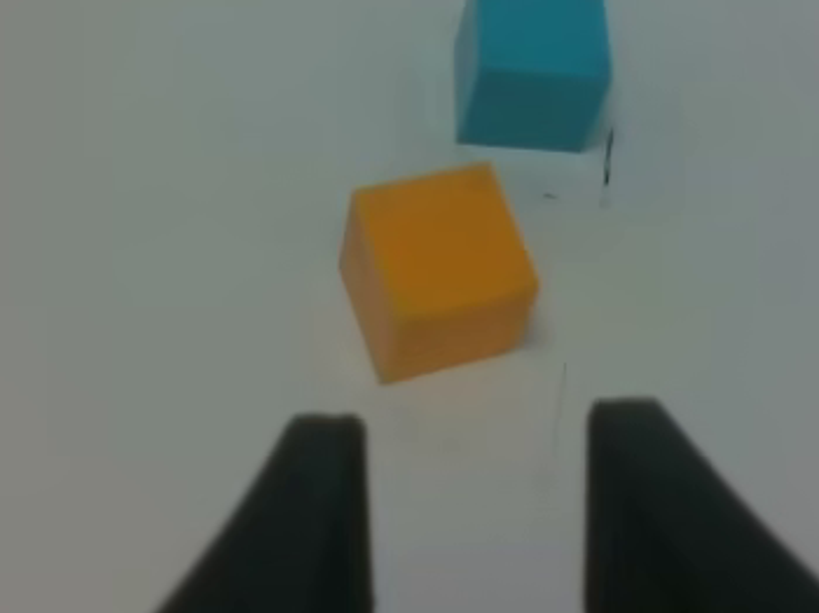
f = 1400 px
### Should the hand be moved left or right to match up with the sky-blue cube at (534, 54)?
right

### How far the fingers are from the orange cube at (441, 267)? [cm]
25

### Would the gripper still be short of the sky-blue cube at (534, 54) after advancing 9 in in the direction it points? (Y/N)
Y

